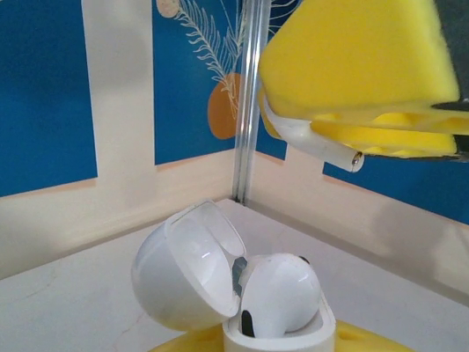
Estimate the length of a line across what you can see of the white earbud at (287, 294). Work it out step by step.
Physical size ~ 1.5 cm
Edge pixels: (242, 296), (321, 294)
Size in pixels = sqrt((321 - 242)**2 + (296 - 294)**2) = 79 px
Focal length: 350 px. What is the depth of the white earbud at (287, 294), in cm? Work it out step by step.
Distance = focal length * physical size / size in pixels = 350 * 1.5 / 79 = 6.6 cm
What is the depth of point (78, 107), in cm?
56.8
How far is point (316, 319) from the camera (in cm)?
6.4
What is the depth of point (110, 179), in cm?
66.1
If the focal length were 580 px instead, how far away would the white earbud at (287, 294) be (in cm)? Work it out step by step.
Distance = focal length * physical size / size in pixels = 580 * 1.5 / 79 = 11.0 cm
